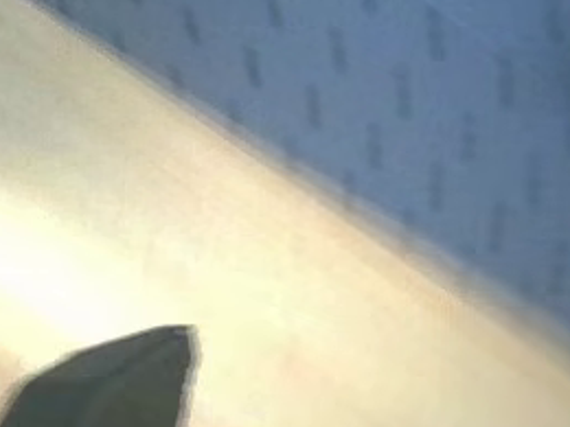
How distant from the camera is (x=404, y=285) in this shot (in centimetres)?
29.8

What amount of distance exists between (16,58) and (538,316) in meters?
0.195

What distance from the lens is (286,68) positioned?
0.271 m

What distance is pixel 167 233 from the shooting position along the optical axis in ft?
0.925

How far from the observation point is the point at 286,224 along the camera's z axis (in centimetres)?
30.0

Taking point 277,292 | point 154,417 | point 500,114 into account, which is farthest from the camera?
point 277,292

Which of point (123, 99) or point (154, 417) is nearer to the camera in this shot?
point (154, 417)

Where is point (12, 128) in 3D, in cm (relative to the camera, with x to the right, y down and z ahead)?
(-8.5, -2.7, 28.8)

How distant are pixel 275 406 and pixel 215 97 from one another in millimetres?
104

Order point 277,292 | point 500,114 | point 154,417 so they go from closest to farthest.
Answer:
1. point 154,417
2. point 500,114
3. point 277,292

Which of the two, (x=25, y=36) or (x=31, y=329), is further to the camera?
(x=25, y=36)

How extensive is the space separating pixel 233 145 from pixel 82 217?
0.187 ft

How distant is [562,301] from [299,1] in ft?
0.406

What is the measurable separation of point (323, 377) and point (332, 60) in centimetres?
9.7

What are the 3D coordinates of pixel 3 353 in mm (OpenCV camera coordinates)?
(-75, 38, 242)

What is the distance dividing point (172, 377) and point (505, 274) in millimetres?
200

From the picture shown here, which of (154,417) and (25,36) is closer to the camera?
(154,417)

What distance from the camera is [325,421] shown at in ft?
0.847

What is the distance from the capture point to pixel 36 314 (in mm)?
252

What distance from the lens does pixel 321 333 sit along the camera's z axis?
277 millimetres

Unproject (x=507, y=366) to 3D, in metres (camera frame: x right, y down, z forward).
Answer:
(0.078, 0.053, 0.292)

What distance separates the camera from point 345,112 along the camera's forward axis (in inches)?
10.61

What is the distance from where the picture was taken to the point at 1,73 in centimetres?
30.0
